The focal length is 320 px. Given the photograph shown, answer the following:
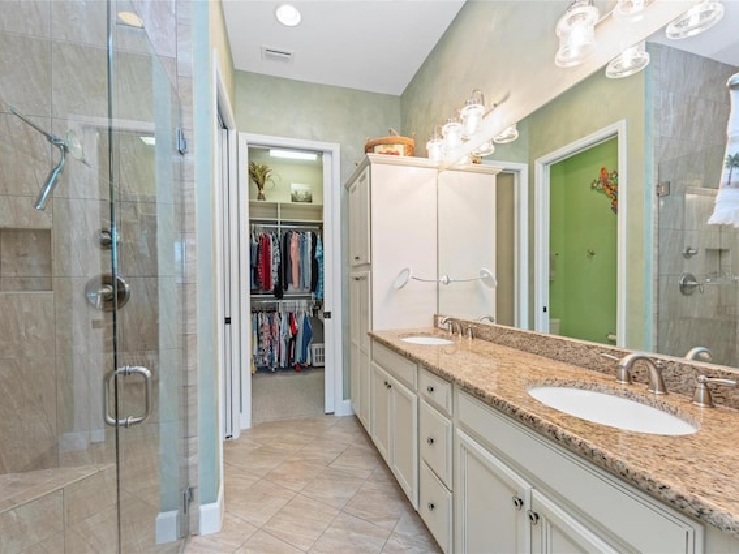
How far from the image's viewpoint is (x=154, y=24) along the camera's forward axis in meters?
1.46

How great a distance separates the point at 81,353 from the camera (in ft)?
4.32

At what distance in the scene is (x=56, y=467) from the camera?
4.26 feet

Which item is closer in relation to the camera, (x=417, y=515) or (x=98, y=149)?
(x=98, y=149)

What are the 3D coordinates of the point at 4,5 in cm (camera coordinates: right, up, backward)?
(-138, 102, -116)

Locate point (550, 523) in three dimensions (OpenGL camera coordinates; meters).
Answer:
(0.44, -0.61, -0.82)

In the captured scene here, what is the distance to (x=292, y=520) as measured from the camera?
1.63m

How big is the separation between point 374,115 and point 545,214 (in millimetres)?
2078

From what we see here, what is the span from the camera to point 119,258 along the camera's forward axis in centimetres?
129

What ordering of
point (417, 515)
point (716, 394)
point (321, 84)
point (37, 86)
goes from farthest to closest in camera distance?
point (321, 84), point (417, 515), point (37, 86), point (716, 394)

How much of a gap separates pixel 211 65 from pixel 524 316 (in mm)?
2047

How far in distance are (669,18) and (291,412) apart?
10.6ft

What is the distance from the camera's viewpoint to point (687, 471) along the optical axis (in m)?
0.60

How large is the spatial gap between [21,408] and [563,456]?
6.31ft

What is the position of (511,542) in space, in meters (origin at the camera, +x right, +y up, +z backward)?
(0.41, -0.77, -0.95)

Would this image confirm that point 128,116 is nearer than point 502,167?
Yes

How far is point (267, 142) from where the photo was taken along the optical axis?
2.68m

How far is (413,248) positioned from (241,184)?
145 centimetres

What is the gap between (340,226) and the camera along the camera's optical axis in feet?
9.51

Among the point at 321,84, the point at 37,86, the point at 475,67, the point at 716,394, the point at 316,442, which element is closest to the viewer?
the point at 716,394

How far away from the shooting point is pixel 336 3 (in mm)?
2029

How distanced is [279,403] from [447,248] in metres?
2.19

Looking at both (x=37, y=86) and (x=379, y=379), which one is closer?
(x=37, y=86)
